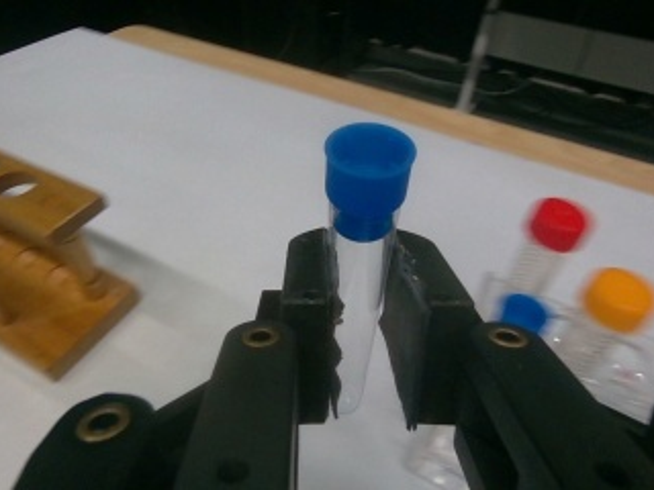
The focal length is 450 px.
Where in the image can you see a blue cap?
[522, 311]

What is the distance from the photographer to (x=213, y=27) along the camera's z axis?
1531mm

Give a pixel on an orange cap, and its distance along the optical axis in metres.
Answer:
[618, 299], 0.147 metres

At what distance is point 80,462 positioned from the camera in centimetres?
5.0

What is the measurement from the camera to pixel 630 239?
13.96 inches

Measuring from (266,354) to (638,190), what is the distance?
0.487 metres

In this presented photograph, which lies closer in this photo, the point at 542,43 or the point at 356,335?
the point at 356,335

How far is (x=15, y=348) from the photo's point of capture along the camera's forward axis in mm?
234

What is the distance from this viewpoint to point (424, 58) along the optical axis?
215.8cm

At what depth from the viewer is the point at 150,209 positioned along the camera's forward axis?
343 mm

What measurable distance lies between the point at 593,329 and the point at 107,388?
0.232m

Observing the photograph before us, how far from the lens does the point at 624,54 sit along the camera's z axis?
1436 millimetres

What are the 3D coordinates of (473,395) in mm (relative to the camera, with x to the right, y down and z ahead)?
(23, 24, 72)

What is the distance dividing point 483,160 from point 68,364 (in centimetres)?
37.5

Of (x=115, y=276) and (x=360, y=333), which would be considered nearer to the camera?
(x=360, y=333)

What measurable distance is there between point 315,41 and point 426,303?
5.562 ft

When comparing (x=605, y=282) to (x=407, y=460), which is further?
(x=407, y=460)

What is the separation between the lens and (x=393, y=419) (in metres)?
0.236

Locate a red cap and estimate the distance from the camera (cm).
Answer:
(554, 223), 16.5 cm

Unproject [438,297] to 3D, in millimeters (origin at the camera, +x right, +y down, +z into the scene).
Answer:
(19, 9, 75)
